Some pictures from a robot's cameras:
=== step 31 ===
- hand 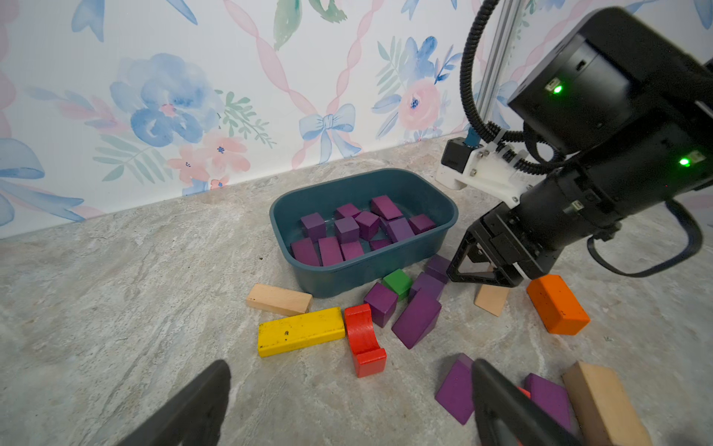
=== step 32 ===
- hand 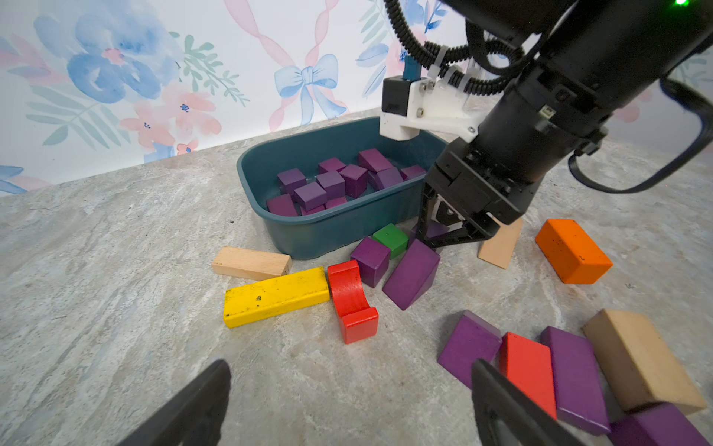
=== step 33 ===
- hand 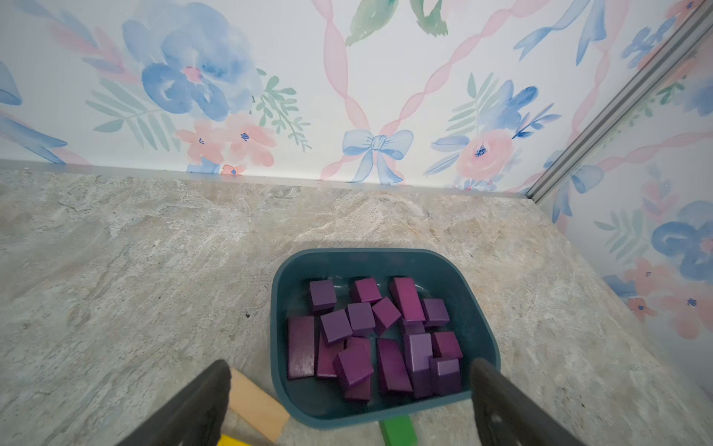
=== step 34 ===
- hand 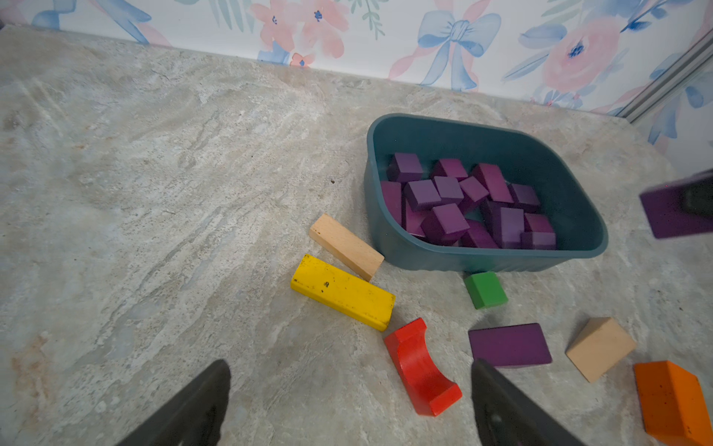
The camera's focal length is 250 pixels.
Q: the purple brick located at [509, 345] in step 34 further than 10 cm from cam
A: Yep.
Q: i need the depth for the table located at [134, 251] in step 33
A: The table located at [134, 251] in step 33 sits about 30 cm away.
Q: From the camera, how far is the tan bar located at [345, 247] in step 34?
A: Around 24 cm.
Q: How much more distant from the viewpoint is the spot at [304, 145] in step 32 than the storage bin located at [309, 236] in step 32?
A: by 11 cm
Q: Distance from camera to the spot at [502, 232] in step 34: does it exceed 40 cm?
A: Nope.
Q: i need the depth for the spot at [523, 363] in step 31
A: Roughly 25 cm from the viewpoint.
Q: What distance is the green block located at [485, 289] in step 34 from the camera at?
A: The depth is 25 cm.
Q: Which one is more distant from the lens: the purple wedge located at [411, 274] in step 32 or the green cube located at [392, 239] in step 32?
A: That's the green cube.
